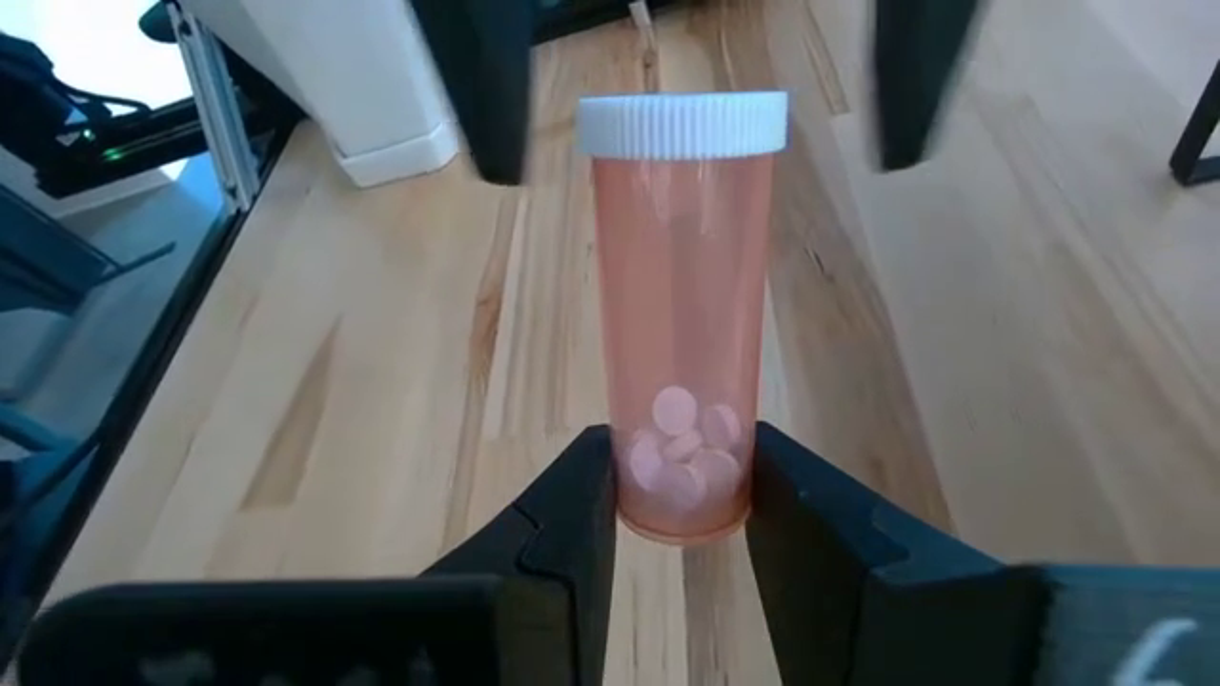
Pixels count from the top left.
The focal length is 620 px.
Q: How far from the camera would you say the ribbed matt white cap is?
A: 3 inches.
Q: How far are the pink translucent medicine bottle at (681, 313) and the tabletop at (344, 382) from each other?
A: 11 inches.
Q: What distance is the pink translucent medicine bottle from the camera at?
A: 3 inches.
